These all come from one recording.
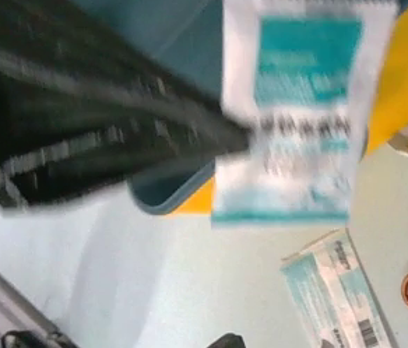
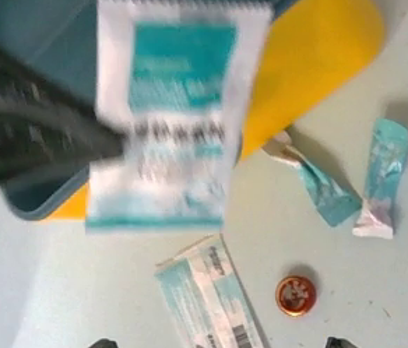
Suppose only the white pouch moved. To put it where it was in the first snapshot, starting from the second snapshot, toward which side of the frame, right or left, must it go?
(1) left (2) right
2
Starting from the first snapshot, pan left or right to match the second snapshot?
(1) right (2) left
1
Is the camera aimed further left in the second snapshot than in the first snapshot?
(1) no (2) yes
1
